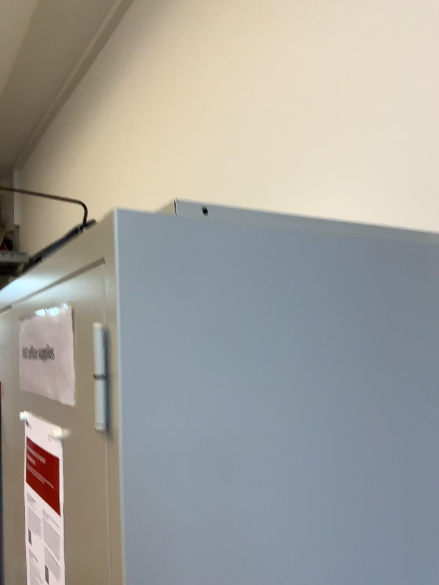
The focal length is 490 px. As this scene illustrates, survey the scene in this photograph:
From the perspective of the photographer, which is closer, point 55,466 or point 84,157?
point 55,466

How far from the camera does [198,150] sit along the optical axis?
53.2 inches

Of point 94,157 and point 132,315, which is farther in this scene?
point 94,157

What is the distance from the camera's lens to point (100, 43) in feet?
6.71

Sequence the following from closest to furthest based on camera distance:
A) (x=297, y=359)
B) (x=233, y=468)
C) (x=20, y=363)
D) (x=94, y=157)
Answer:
(x=233, y=468) < (x=297, y=359) < (x=20, y=363) < (x=94, y=157)

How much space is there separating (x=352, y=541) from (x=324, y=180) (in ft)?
2.09

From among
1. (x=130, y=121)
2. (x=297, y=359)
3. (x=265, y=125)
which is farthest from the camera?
(x=130, y=121)

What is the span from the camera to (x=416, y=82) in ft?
2.54

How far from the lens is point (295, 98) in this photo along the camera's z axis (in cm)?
101

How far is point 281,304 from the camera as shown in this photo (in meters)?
0.50

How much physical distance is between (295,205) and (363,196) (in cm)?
18

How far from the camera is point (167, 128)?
5.00 feet

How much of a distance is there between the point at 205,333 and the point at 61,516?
0.28m

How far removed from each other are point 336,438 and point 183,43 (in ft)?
4.24

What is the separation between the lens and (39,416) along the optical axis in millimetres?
639

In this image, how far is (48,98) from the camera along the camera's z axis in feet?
8.38

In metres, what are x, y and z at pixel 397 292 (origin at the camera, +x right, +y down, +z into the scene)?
(0.22, 0.01, 0.61)

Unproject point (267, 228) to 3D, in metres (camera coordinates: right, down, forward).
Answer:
(0.05, -0.06, 0.51)

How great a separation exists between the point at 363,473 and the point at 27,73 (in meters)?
2.40

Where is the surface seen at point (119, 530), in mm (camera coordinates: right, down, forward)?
(-82, 201, 404)

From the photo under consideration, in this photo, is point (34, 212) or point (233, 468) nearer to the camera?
point (233, 468)

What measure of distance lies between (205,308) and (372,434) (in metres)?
0.25

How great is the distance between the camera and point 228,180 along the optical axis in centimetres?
123
